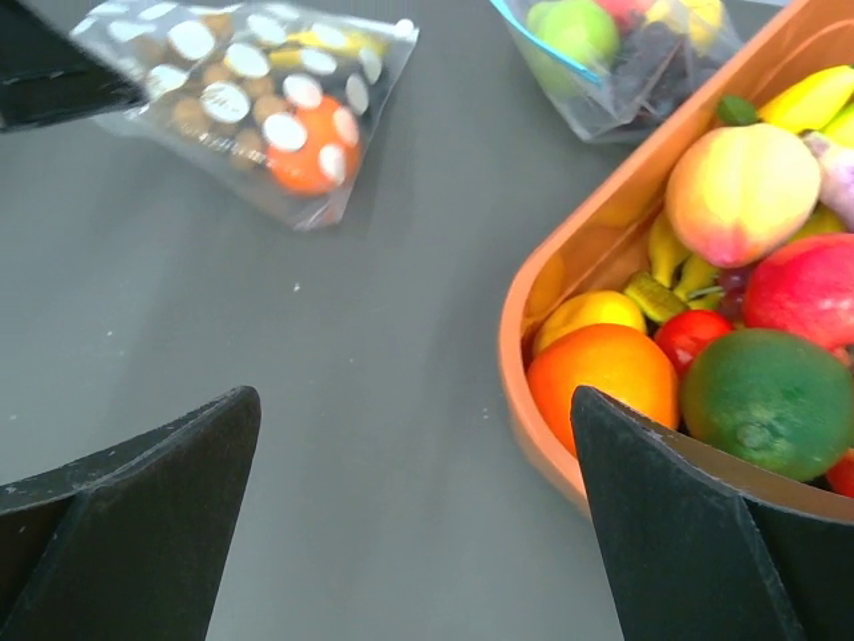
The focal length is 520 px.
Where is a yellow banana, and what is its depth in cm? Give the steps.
Position in the image: (807, 106)
Edges: (800, 82), (825, 125)
Size in pixels = sqrt((825 - 800)**2 + (125 - 82)**2) = 50 px
Actual size ~ 2.9 cm
Depth = focal length * actual size / size in pixels = 520 * 2.9 / 50 = 30.2 cm
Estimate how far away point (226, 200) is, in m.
0.458
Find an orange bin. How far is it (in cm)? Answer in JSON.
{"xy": [623, 199], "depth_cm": 28.7}
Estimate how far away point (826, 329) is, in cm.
24.4
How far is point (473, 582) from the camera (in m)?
0.352
